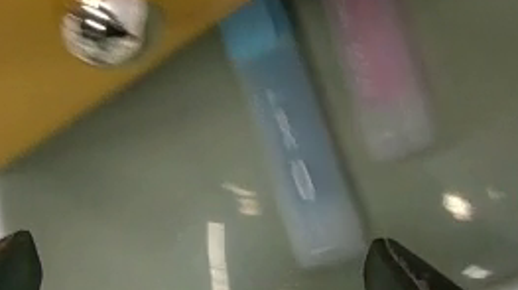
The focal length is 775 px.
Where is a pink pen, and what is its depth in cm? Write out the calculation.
Position in the image: (371, 50)
Endpoints: (340, 54), (405, 32)
Span in pixels = sqrt((405 - 340)^2 + (54 - 32)^2) = 69 px
Actual span ≈ 2.1 cm
Depth = focal length * actual span / span in pixels = 775 * 2.1 / 69 = 23.6 cm
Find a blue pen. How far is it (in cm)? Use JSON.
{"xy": [292, 137], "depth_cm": 25.6}
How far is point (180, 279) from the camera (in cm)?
28.5
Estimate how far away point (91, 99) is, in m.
0.22
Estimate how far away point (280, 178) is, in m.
0.26
